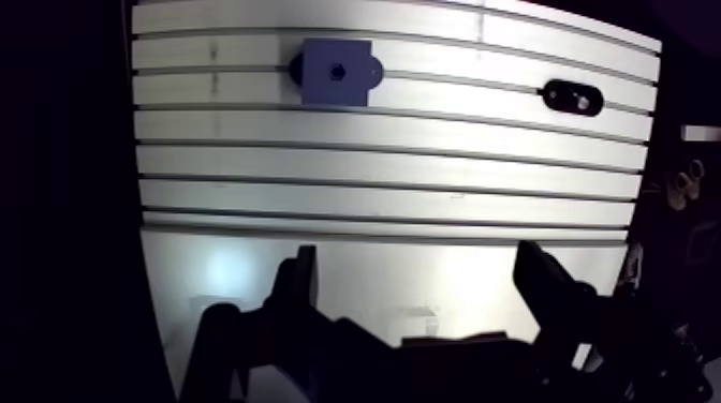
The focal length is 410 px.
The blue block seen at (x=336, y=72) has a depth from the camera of 0.447m.
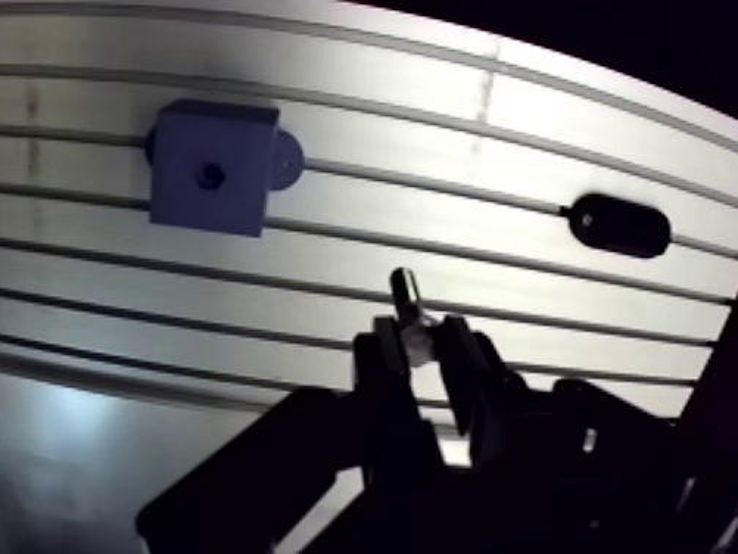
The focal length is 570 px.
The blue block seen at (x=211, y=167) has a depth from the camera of 0.348m.
